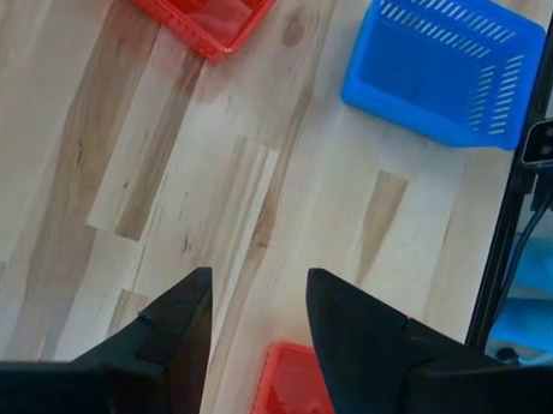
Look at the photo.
Q: Where should a robot be, left or right of the blue basket at (440, 76), to push it away from the side edge of the picture it's nearest?
A: right
Q: If something struck the blue basket at (440, 76) on its left as seen in the photo, would the blue basket at (440, 76) move toward the edge or the middle of the frame?
A: the edge
